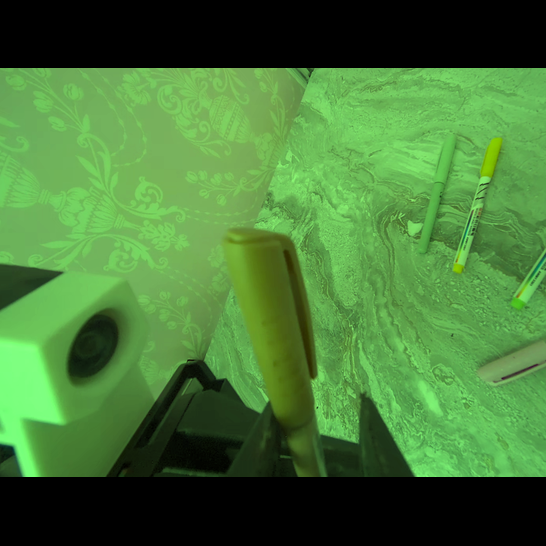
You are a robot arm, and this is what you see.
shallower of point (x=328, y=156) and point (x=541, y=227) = point (x=541, y=227)
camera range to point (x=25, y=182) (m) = 0.48
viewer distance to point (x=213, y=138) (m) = 0.60
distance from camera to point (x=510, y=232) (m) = 0.22
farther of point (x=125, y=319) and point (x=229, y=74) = point (x=229, y=74)
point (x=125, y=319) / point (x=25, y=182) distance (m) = 0.53
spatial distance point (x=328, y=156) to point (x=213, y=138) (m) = 0.27
